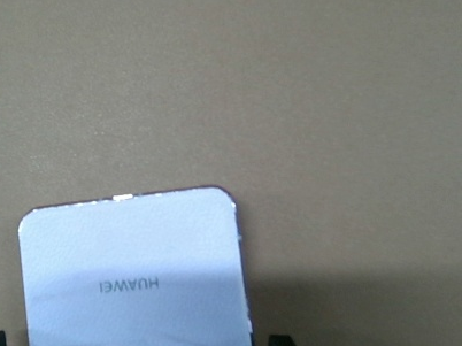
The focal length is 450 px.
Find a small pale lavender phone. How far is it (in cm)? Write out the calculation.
Pixel: (136, 320)
Edges: (29, 339), (250, 317)
Apparent span = sqrt((250 - 29)**2 + (339 - 317)**2) = 222 px
True span ~ 7.5 cm
Distance from the camera = focal length * true span / apparent span = 450 * 7.5 / 222 = 15.2 cm
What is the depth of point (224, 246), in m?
0.148
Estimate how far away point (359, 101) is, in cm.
16.3
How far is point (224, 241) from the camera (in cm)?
14.8
